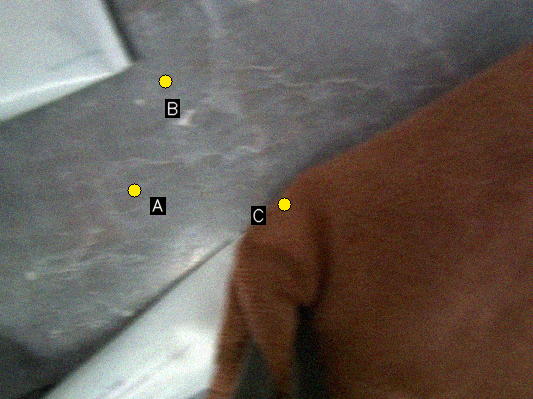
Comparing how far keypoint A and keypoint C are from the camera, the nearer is keypoint C.
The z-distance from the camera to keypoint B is 10.0 cm.
